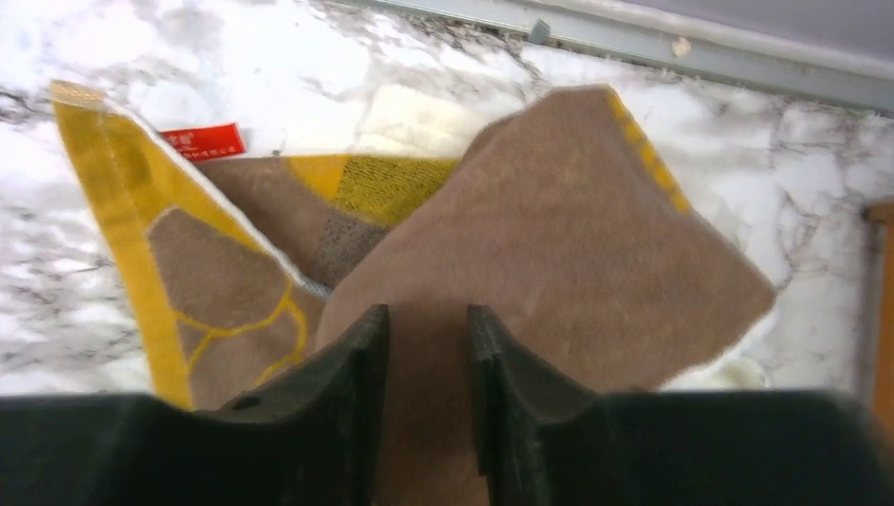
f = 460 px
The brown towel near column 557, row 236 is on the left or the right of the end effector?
Right, no doubt.
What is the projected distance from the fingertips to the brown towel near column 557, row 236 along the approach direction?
4cm.
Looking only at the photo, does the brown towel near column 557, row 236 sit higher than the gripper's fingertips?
Yes.
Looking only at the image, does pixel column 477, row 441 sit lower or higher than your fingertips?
Pixel column 477, row 441 is lower in the image.
